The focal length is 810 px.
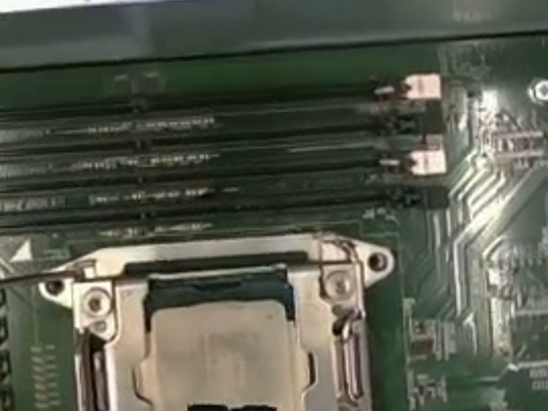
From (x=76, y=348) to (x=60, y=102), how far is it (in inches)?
2.77

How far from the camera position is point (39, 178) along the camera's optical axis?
228 millimetres

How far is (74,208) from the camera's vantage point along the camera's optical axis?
23.0cm

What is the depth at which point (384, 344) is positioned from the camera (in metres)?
0.245

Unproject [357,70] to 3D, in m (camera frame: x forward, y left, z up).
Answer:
(0.235, -0.024, 0.039)

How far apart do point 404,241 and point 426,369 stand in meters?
0.038

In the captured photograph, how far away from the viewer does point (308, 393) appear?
236 millimetres

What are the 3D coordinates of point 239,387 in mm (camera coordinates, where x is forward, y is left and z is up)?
(232, 10, -51)

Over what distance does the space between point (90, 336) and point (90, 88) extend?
71 millimetres

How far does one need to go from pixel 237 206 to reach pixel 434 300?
64mm

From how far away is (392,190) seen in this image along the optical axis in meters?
0.237

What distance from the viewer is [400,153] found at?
233 mm

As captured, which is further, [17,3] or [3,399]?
[3,399]

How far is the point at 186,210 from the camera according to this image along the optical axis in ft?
0.766

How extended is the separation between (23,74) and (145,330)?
81mm

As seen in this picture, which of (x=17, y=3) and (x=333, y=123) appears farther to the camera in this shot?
(x=333, y=123)

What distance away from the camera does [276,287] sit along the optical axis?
235 mm

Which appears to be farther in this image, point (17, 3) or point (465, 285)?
point (465, 285)

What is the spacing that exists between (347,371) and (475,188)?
65 mm

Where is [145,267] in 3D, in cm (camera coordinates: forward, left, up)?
(23.2, 3.7, -1.8)

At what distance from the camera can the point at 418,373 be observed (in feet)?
0.809
